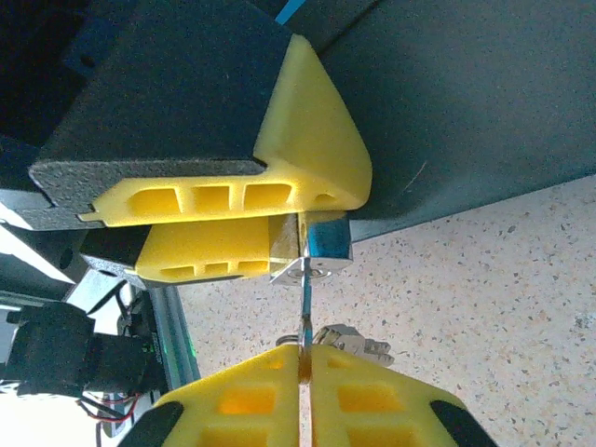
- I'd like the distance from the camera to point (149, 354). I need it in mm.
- 422 mm
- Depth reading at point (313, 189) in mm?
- 78 mm
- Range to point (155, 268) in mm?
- 105 mm
